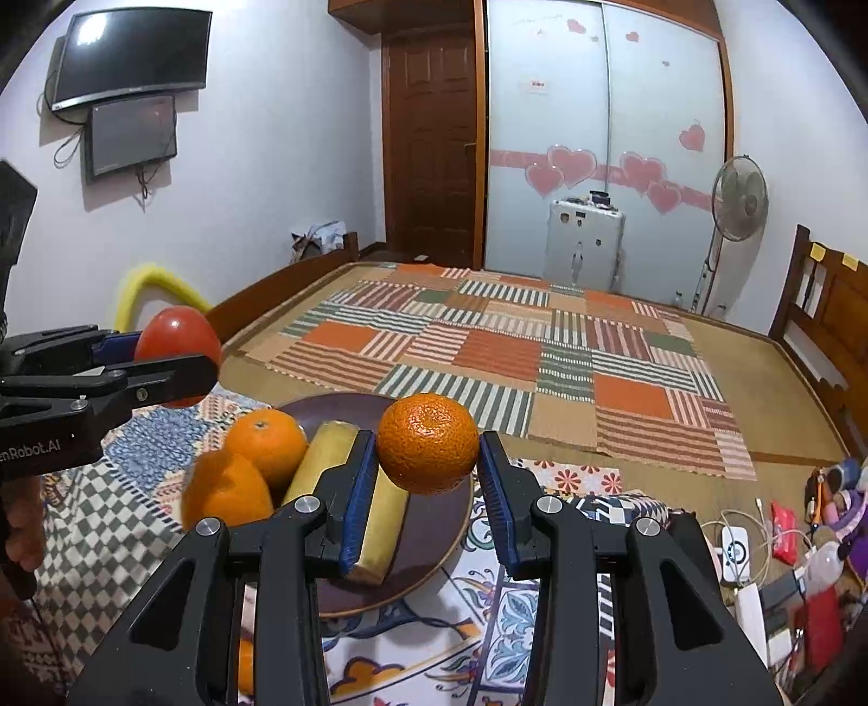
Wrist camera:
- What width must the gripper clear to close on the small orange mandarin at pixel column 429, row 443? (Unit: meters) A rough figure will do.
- Approx. 0.03 meters
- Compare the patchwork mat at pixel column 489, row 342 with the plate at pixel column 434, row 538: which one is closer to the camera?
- The plate
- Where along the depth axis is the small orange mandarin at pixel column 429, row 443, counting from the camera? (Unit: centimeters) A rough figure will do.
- Approx. 10 centimeters
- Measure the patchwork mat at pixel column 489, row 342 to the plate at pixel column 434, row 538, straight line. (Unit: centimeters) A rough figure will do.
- Approx. 65 centimeters
